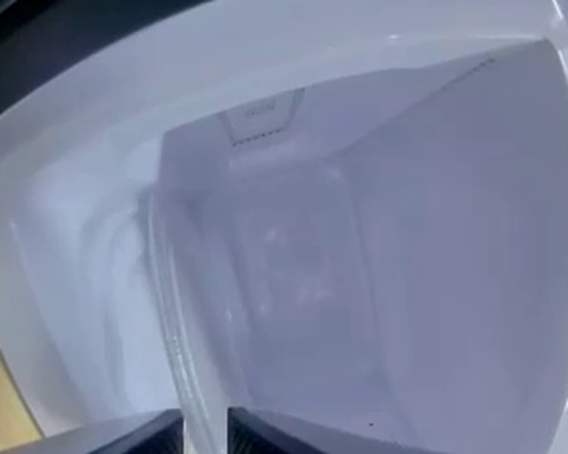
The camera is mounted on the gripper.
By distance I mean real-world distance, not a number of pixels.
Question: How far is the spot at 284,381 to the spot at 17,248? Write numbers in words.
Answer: Three hundred thirty-five millimetres.

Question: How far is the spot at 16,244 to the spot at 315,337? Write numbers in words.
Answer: Three hundred thirty-two millimetres.

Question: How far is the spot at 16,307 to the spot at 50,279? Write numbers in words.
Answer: Fifteen millimetres.

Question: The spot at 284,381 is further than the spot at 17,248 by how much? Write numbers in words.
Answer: Two hundred sixty-four millimetres.

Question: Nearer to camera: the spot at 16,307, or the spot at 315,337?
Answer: The spot at 16,307.

